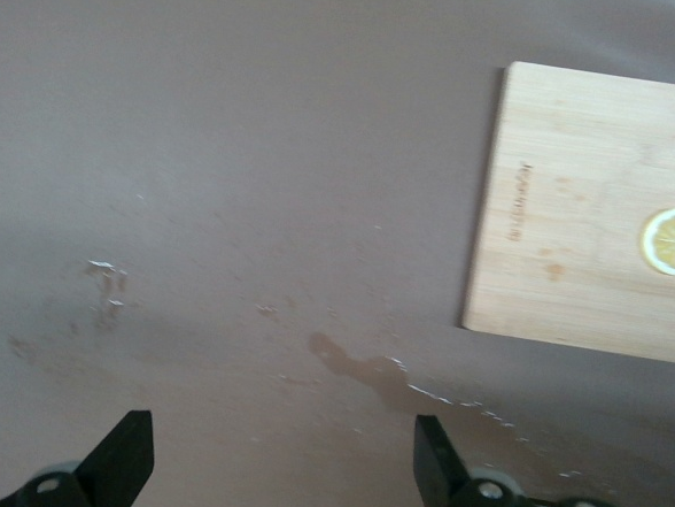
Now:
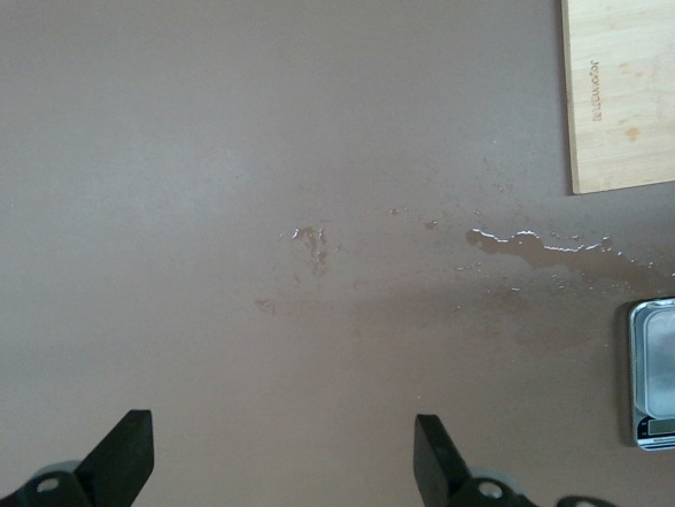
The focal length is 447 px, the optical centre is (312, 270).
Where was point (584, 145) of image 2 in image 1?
[491, 267]
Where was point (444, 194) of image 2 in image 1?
[295, 276]
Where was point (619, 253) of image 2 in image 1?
[505, 424]
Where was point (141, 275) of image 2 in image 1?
out of view
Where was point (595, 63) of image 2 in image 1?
[526, 166]
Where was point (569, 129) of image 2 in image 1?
[478, 240]
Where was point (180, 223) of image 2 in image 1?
out of view
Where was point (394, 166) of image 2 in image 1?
[239, 218]
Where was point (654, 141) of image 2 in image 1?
[580, 290]
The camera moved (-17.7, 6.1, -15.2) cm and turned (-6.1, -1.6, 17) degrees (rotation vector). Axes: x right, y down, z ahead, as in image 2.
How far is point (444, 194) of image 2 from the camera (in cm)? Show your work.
In image 1: (295, 276)
Lens distortion: small
Corrected for the turn = (295, 276) rotated by (6.1, 1.6, -17) degrees = (303, 232)
Parallax in x = 303 - 444 = -141 px
Pixels from centre = 303 - 312 = -9 px
Depth = (focal length * move right - pixels from centre * move ahead) / parallax = (447 * (-17.7) - (-9) * (-15.2)) / (-141) = (-7911.9 - 136.8) / (-141) = -8048.7 / (-141) = 57.1 cm
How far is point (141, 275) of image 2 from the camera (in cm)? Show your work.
In image 1: out of view, so can't triangulate
Depth by eye ~ 59.1 cm
